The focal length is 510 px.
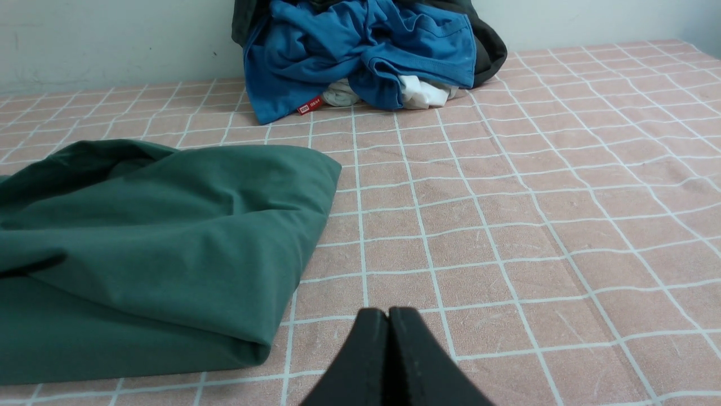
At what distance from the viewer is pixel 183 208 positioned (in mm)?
391

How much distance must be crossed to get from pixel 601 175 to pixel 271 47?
373 mm

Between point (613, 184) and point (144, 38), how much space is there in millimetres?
630

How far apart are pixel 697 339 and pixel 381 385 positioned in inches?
11.25

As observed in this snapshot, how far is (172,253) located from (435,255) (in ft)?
0.588

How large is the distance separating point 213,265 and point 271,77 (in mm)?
350

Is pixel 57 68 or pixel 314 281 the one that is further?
pixel 57 68

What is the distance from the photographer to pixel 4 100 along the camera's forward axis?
723 millimetres

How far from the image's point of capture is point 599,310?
1.045ft

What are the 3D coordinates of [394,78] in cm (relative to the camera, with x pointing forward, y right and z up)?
(56.7, 2.5, 14.9)

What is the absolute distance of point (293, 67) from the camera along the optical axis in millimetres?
579

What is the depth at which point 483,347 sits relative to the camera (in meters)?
0.299

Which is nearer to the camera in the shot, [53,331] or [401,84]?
[53,331]

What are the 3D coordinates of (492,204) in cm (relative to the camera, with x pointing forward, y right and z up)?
(42.3, 10.0, 0.6)

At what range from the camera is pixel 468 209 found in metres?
0.421

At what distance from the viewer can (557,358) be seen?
29.1cm

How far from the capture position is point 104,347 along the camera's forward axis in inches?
11.39

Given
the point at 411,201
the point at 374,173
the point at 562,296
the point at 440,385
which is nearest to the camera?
the point at 440,385

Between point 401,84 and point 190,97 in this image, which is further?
point 190,97

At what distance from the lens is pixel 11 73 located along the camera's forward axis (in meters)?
0.729

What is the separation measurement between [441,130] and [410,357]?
1.570 ft

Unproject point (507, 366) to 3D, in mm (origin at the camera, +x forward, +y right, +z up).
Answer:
(287, 76, -87)

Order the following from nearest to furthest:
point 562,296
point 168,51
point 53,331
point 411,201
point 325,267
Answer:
point 53,331
point 562,296
point 325,267
point 411,201
point 168,51
